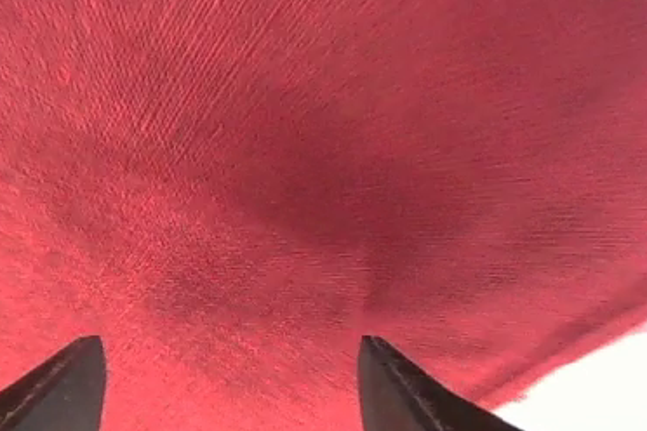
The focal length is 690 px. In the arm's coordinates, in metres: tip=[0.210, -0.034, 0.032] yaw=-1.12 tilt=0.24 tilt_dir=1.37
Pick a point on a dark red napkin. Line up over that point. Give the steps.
Dark red napkin: pixel (226, 110)
Going straight down, the gripper lands at: (248, 282)
Gap right in the picture ≈ -0.003 m
Gap up in the picture ≈ 0.047 m
Picture right, in the arm's axes = (cos(yaw), sin(yaw)) = (cos(-1.12), sin(-1.12)) = (0.436, -0.900)
Picture up, in the arm's axes = (-sin(yaw), cos(yaw)) = (0.900, 0.436)
Move = gap right × picture right + gap up × picture up = -0.003 × (0.436, -0.900) + 0.047 × (0.900, 0.436) = (0.041, 0.023) m
New position = tip + move = (0.210, -0.034) + (0.041, 0.023) = (0.251, -0.011) m
Distance to move = √(0.041² + 0.023²) = 0.047 m
Lined up before moving (within 0.02 m)? 0.047 ≥ 0.02, so no
